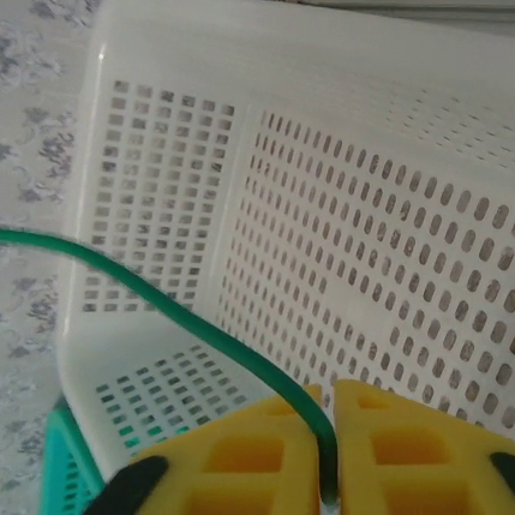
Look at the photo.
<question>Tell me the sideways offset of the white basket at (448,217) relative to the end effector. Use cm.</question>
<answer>5.9 centimeters to the right</answer>
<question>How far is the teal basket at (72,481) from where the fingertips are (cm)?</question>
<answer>about 38.2 centimeters</answer>
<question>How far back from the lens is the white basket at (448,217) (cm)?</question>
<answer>about 22.3 centimeters</answer>
